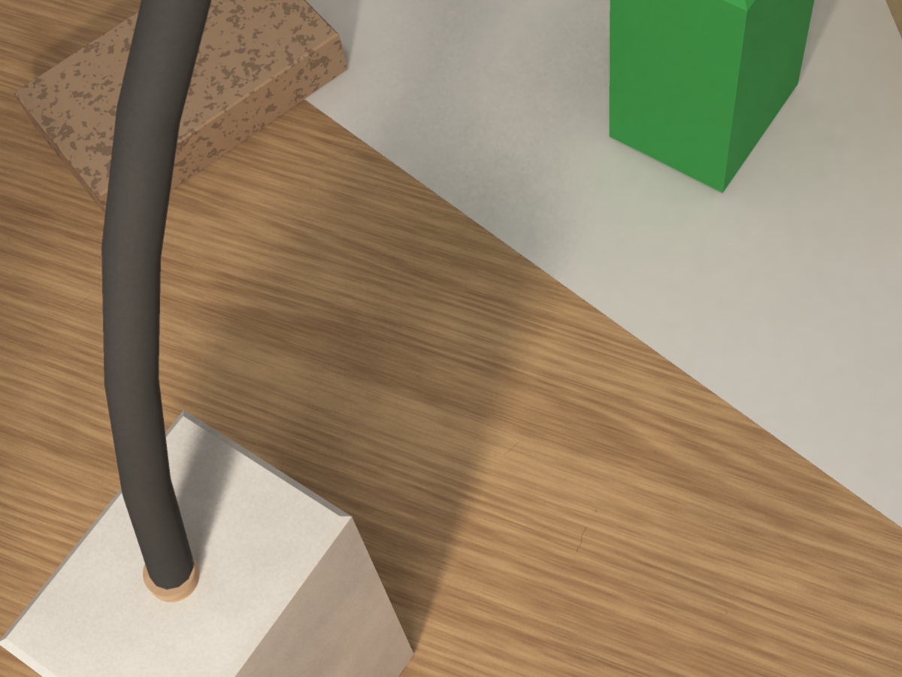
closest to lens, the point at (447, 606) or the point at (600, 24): The point at (447, 606)
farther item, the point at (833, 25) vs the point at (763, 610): The point at (833, 25)
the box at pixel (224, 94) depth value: 57.7 cm
